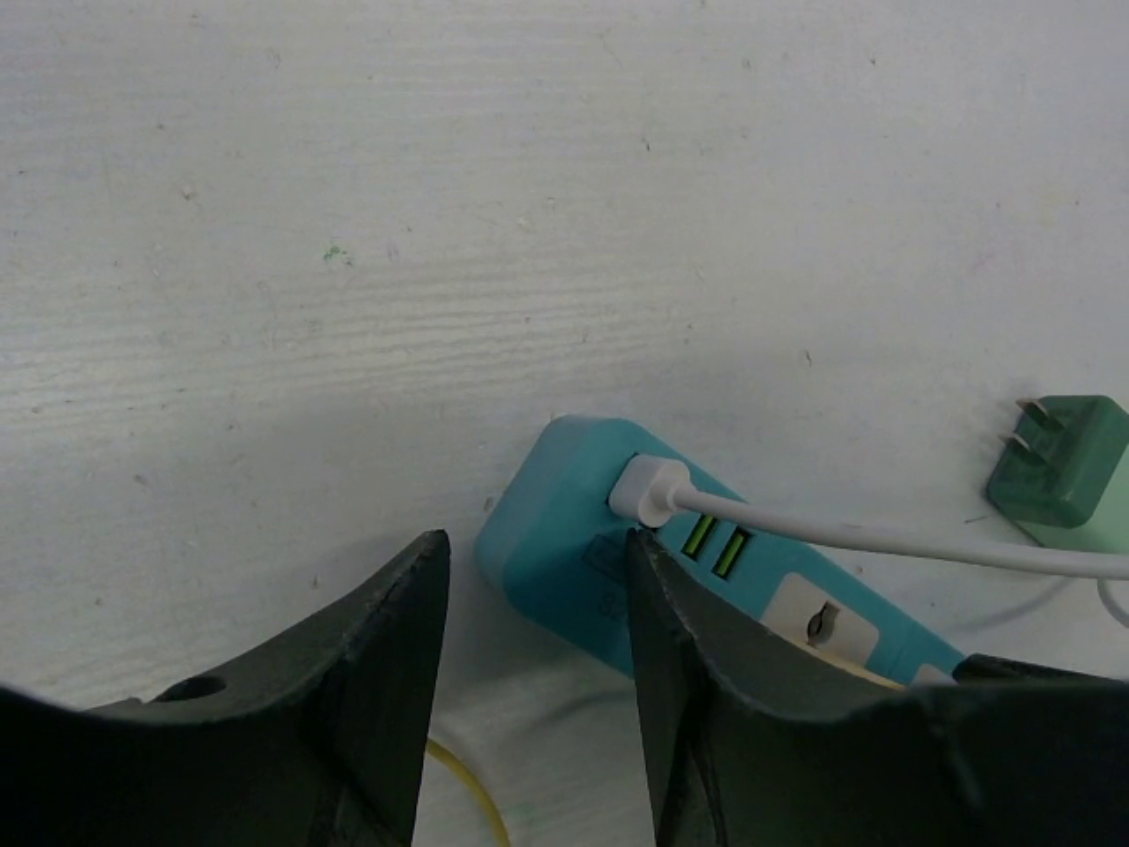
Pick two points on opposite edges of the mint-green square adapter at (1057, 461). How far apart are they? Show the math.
Actual size ≈ 4.8 cm
Endpoints: (1057, 396), (1057, 547)
Size in the image = 547 - 396 = 151 px
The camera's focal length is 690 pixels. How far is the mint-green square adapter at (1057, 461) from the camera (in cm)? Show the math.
Depth = focal length * actual size / size in the image = 690 * 4.8 / 151 = 21.9 cm
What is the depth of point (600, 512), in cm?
14.7
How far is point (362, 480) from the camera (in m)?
0.16
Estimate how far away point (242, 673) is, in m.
0.08
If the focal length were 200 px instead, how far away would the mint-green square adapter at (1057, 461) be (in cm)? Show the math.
Depth = focal length * actual size / size in the image = 200 * 4.8 / 151 = 6.4 cm
